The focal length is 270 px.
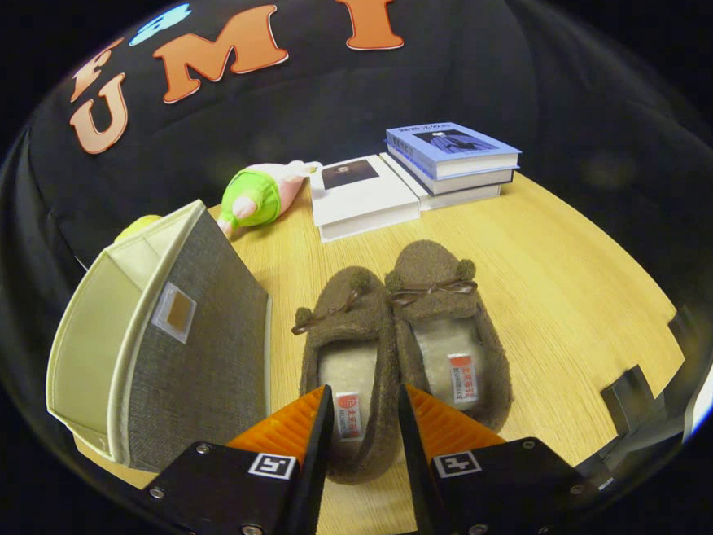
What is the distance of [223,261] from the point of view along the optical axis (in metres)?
0.239

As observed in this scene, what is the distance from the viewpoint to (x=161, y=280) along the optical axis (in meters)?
0.145

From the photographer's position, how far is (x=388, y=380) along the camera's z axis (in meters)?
0.151

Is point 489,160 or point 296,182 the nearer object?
point 489,160

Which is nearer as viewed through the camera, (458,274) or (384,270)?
(458,274)

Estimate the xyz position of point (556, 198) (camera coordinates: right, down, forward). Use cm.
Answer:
(39.3, -16.5, 40.5)

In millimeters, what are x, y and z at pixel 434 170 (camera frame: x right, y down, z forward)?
(110, -161, 350)

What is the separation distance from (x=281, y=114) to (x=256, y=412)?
0.737 metres

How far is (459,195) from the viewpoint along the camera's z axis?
0.400 m

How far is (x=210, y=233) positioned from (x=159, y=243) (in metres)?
0.081

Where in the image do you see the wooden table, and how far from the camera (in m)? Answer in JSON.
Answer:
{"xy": [570, 301], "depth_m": 0.240}

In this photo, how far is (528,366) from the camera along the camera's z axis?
19.8 cm

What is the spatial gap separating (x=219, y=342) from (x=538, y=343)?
11.75 inches

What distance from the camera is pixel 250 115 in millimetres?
560

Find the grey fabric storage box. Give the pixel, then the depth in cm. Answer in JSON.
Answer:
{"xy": [204, 358], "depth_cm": 16.6}

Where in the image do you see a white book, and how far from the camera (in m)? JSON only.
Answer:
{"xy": [363, 199], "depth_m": 0.411}

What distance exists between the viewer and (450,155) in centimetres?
34.7

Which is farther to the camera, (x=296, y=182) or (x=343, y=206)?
(x=296, y=182)

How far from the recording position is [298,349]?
0.271 metres

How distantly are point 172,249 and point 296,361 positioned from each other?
176 millimetres
